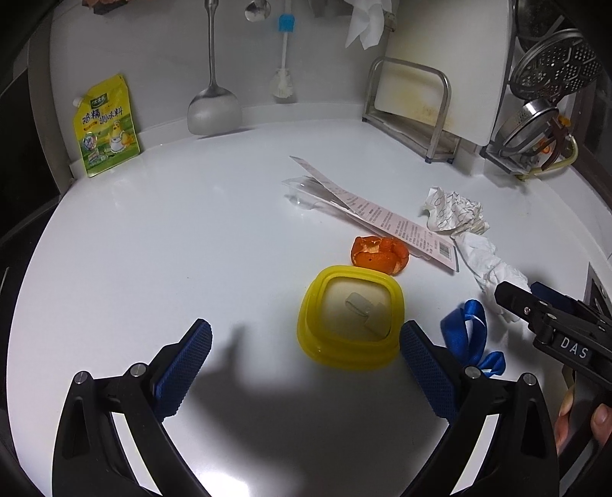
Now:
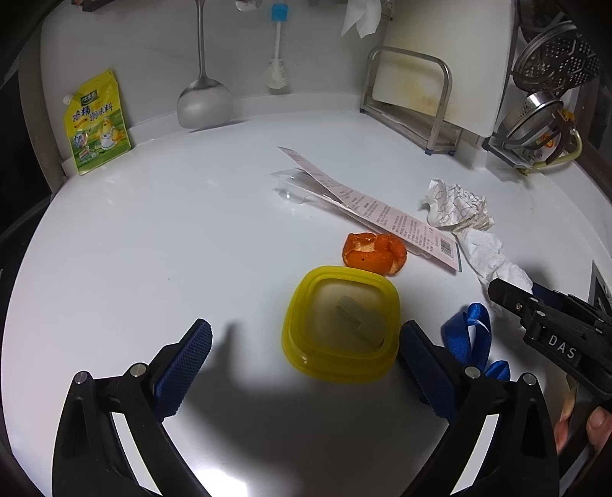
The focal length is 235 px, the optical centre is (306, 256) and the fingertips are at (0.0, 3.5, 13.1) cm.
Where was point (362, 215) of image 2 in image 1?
[368, 221]
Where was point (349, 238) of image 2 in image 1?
[356, 241]
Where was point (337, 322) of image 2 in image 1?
[347, 315]
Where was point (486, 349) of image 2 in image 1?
[482, 341]
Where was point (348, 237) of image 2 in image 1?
[356, 240]
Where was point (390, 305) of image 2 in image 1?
[395, 301]
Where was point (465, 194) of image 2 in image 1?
[462, 200]
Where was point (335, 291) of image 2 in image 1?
[345, 288]
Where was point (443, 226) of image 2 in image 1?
[442, 230]
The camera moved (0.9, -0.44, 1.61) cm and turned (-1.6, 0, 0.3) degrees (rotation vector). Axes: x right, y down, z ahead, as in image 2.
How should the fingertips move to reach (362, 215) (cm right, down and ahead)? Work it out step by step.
Same point in image 1: (368, 221)
Lens distortion: small
Without the rotation = (368, 221) rotated by (1.6, 0, -0.3) degrees = (368, 214)
Disparity in x = 368 − 362 = 6 px, too small to triangulate
Estimated depth ≈ 17.8 cm
Right of the camera ≈ 4.4 cm
Down from the camera ≈ -3.2 cm
Offset = (right, down, depth) − fingertips = (4.4, -3.2, 17.8) − (0.0, 3.5, 13.1) = (4.4, -6.7, 4.7) cm
Between the fingers? no
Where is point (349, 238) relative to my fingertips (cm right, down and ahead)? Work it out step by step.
Same point in image 1: (356, 241)
Lens distortion: small
Without the rotation = (356, 241) rotated by (1.6, 0, -0.3) degrees = (356, 234)
Disparity in x = 356 − 349 = 7 px, too small to triangulate
Estimated depth ≈ 15.9 cm
Right of the camera = (x − centre x) × depth ÷ focal length = (349 − 306) × 15.9 ÷ 235 = 2.9 cm
Down from the camera = (y − centre y) × depth ÷ focal length = (238 − 256) × 15.9 ÷ 235 = -1.2 cm
Offset = (right, down, depth) − fingertips = (2.9, -1.2, 15.9) − (0.0, 3.5, 13.1) = (2.9, -4.7, 2.8) cm
Between the fingers? no
